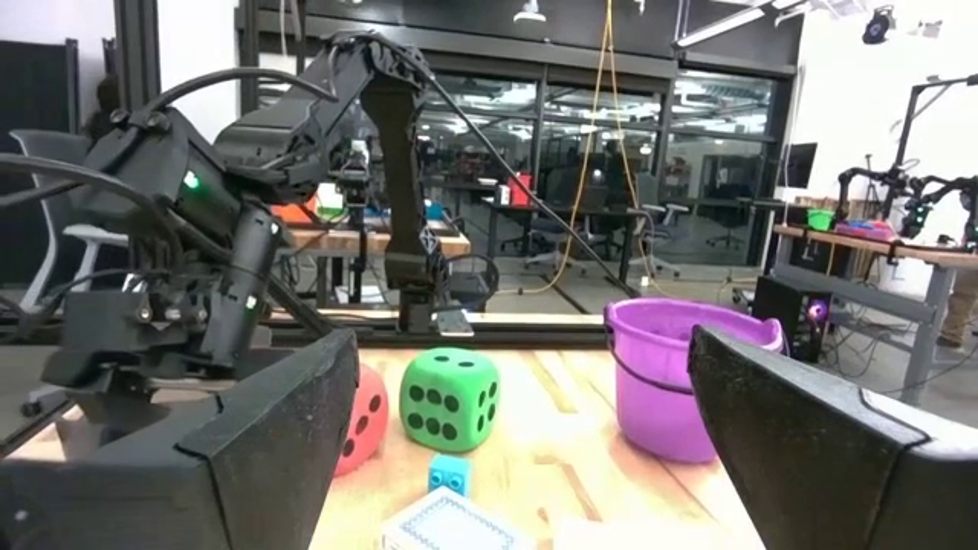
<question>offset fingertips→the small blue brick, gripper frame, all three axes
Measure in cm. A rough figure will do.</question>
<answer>left 4 / down 23 / forward 22</answer>
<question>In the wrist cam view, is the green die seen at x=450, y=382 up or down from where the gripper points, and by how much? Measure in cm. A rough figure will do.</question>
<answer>down 21</answer>
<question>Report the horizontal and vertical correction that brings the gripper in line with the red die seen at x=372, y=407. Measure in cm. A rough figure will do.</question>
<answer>left 11 / down 22</answer>
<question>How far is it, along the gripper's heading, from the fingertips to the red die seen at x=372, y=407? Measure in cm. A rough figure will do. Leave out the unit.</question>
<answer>28</answer>
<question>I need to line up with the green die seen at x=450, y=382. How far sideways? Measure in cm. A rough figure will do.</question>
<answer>left 4</answer>
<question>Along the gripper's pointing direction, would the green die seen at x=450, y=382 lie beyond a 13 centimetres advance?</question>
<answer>yes</answer>
